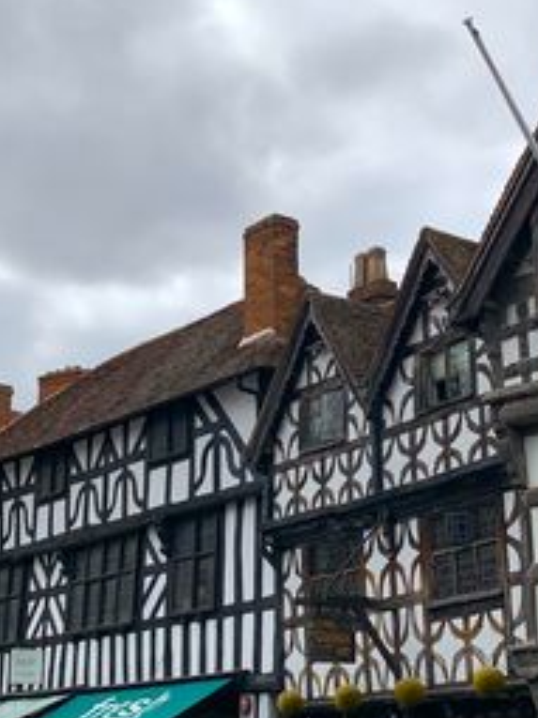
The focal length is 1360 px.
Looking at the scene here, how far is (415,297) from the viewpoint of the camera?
18.1 metres

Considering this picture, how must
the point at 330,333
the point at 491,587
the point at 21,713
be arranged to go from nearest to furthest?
the point at 491,587, the point at 330,333, the point at 21,713

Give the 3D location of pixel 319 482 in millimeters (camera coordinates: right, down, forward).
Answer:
(743, 1788, 19808)

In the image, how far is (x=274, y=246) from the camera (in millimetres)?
22960

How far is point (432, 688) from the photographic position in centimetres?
1678

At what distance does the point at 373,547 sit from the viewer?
60.3 ft

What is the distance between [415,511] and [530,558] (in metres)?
3.10

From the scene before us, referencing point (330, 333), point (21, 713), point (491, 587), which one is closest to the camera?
point (491, 587)

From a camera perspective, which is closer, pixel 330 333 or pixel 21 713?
pixel 330 333

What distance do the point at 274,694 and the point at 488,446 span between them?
585 centimetres

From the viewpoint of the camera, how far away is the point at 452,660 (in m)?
16.7

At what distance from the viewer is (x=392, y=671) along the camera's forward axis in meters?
17.6

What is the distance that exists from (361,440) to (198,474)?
180 inches

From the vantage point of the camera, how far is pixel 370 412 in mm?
18748

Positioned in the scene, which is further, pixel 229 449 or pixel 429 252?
pixel 229 449

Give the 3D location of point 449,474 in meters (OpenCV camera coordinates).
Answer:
(2.22, 1.42, 16.75)

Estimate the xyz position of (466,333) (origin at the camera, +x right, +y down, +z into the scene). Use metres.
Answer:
(2.51, -0.32, 17.23)

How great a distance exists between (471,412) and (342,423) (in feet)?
10.1

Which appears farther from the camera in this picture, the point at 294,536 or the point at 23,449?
the point at 23,449

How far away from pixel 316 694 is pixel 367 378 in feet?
14.5

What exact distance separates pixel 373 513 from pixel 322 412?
7.26 ft

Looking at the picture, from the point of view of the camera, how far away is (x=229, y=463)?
22.1m

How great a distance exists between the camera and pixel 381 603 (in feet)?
58.6
